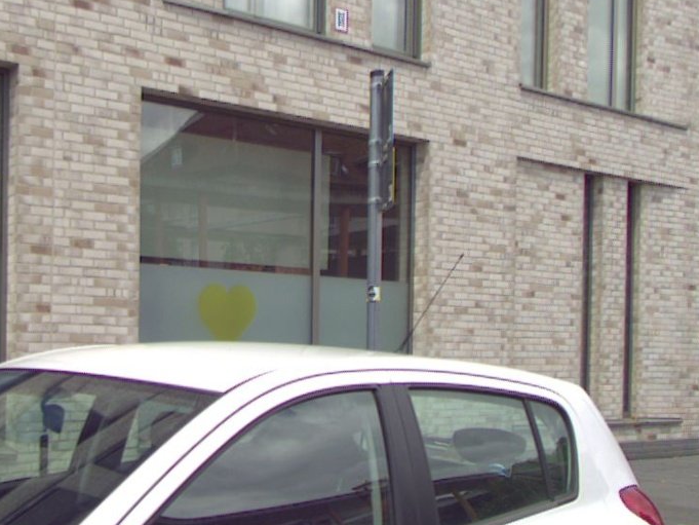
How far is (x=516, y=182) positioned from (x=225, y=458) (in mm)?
10562

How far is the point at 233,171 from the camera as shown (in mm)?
10832

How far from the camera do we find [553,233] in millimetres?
13874

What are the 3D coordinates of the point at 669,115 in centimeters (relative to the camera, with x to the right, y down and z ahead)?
(431, -191, 1566)

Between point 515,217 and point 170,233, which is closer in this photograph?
point 170,233

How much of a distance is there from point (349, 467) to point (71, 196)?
574cm

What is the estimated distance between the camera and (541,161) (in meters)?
13.8

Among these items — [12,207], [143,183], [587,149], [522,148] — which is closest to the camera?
[12,207]

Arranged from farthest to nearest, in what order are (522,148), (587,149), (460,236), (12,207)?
(587,149)
(522,148)
(460,236)
(12,207)

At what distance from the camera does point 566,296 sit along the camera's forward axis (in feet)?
45.9

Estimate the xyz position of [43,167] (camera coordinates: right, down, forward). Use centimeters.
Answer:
(-267, -82, 868)

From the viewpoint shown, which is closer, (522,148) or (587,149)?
(522,148)

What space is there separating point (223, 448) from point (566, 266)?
11.3m

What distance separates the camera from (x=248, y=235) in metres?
10.9

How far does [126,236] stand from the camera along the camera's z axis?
9263 millimetres

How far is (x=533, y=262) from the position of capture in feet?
44.5

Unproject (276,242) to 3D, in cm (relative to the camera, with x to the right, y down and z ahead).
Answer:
(-82, -21, 1123)

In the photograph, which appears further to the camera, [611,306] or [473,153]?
[611,306]

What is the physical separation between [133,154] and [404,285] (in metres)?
4.05

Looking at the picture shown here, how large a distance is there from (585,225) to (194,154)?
6.04m

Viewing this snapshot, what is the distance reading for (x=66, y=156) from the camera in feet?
29.1

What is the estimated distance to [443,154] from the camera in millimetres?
12372

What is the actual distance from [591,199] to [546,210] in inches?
55.8
